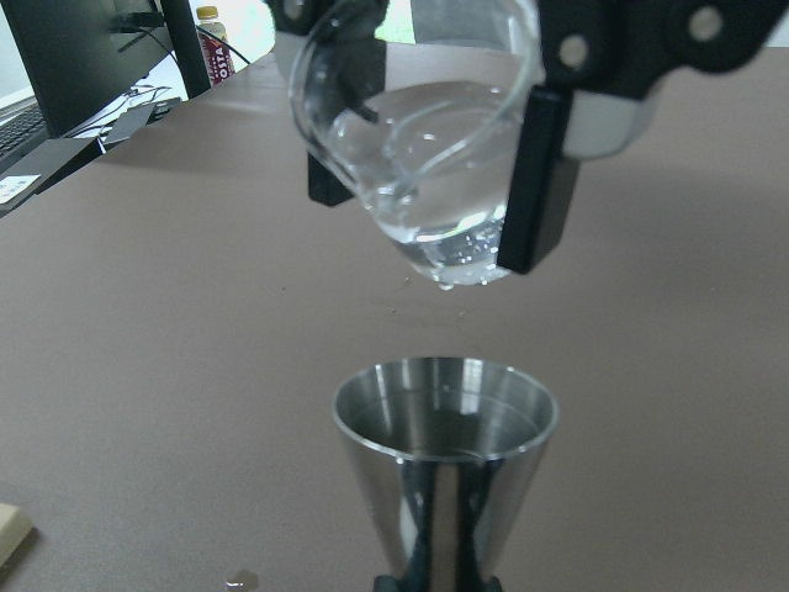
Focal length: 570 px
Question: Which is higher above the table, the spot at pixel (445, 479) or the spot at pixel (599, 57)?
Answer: The spot at pixel (599, 57).

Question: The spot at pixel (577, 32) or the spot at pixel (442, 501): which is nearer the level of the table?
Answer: The spot at pixel (442, 501).

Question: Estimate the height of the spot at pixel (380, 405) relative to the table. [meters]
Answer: Approx. 0.162 meters.

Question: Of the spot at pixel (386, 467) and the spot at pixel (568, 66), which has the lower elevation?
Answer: The spot at pixel (386, 467).

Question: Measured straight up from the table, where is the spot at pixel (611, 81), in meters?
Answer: Approx. 0.233 meters.

